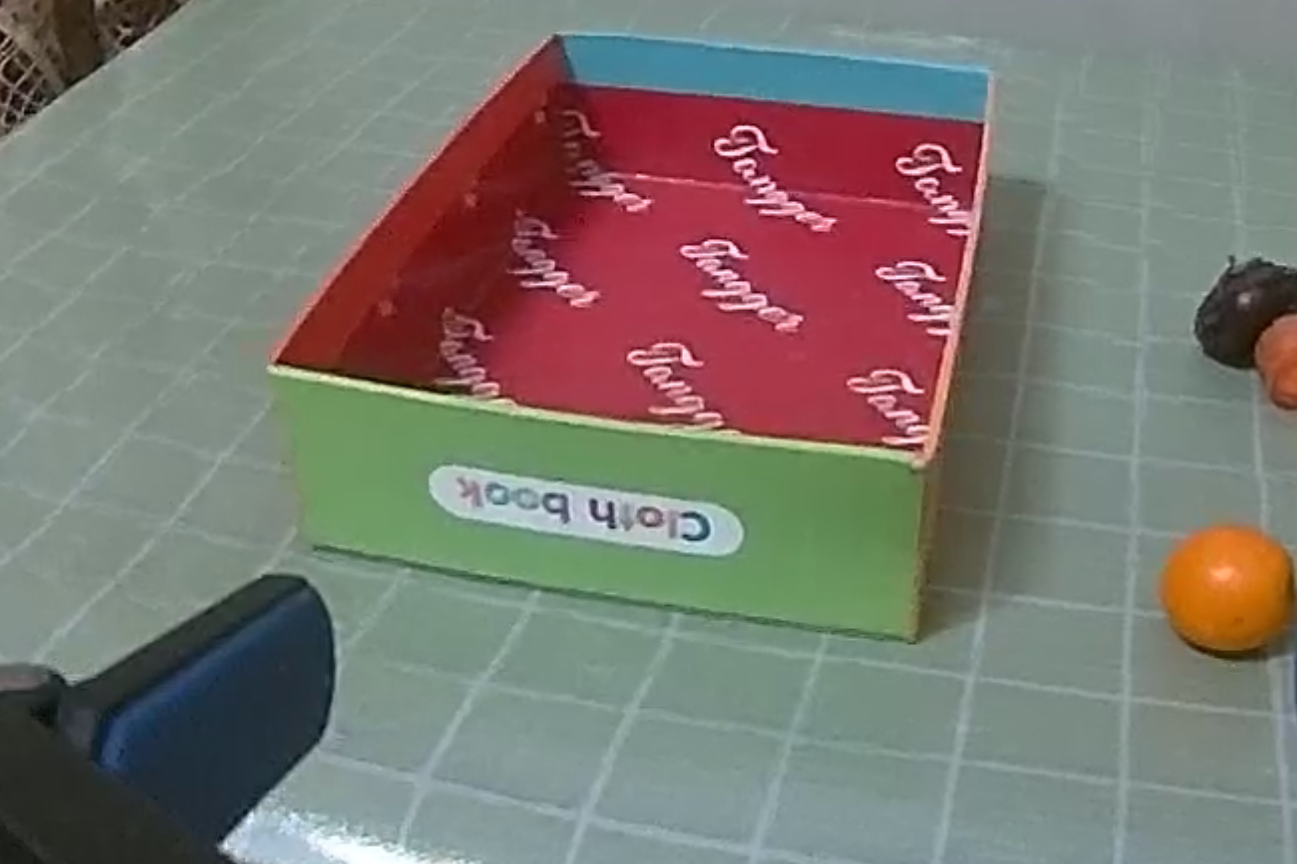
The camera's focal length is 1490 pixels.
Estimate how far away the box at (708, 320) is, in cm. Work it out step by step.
True size: about 19.0 cm
Endpoints: (340, 267), (956, 356)
Apparent size = sqrt((956 - 340)^2 + (356 - 267)^2) = 622 px
Distance from the camera = focal length * true size / apparent size = 1490 * 19.0 / 622 = 45.5 cm
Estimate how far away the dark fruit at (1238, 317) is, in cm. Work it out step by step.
True size: about 3.9 cm
Endpoints: (1202, 351), (1291, 268)
Apparent size = sqrt((1291 - 1202)^2 + (351 - 268)^2) = 122 px
Distance from the camera = focal length * true size / apparent size = 1490 * 3.9 / 122 = 47.6 cm
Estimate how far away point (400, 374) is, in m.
0.423
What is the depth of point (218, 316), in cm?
47.4
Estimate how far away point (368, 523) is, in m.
0.363
